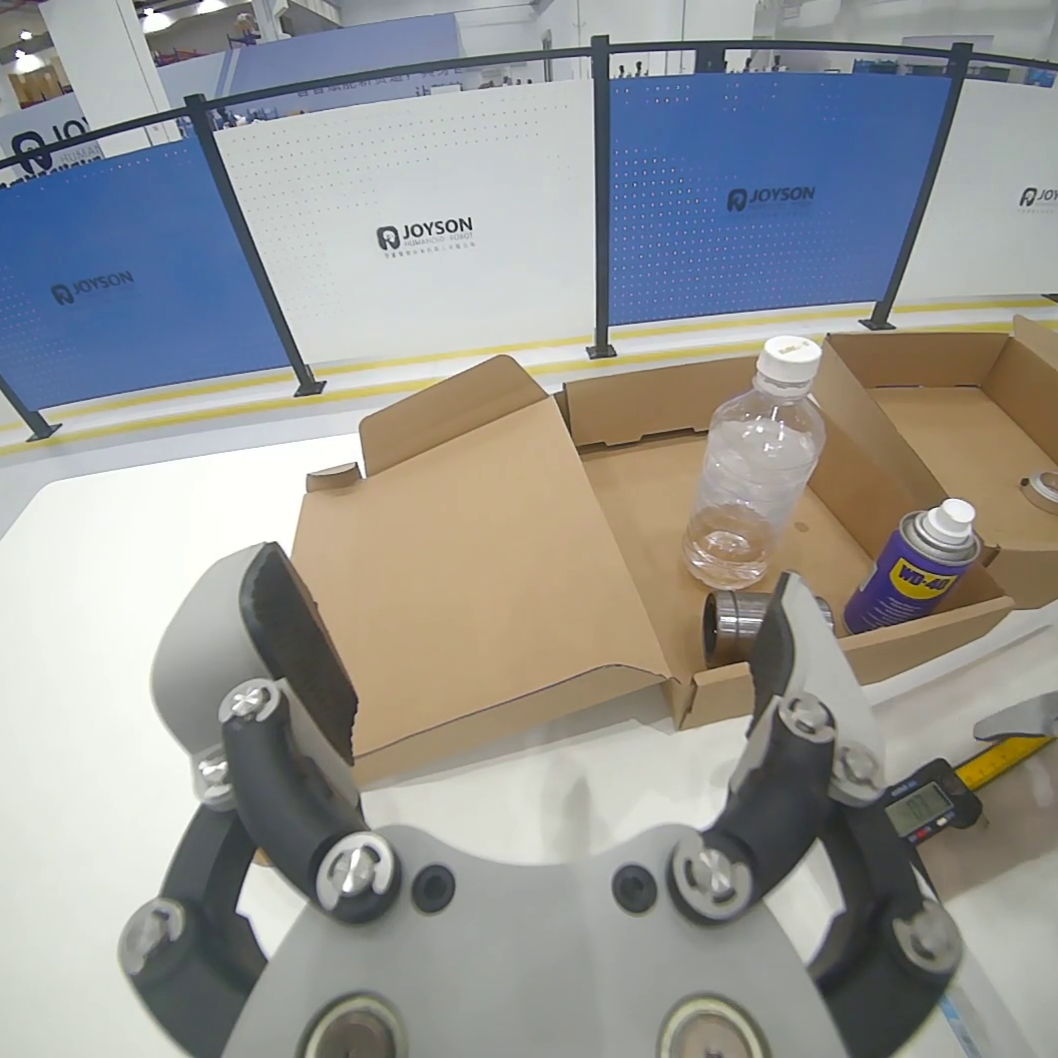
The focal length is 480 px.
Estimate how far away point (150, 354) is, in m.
2.150
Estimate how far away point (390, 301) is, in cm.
210.5
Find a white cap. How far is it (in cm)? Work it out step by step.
Pixel: (789, 358)
Endpoints: (762, 350), (816, 368)
Size in pixels = √((816 − 762)² + (368 − 350)²) = 57 px
True size ≈ 2.9 cm
Depth = focal length × true size ÷ size in pixels = 480 × 2.9 ÷ 57 = 24.4 cm
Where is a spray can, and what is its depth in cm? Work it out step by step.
Pixel: (932, 545)
Endpoints: (885, 545), (941, 596)
Size in pixels = √((941 − 885)² + (596 − 545)²) = 76 px
True size ≈ 4.3 cm
Depth = focal length × true size ÷ size in pixels = 480 × 4.3 ÷ 76 = 27.2 cm
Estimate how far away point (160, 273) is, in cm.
190.8
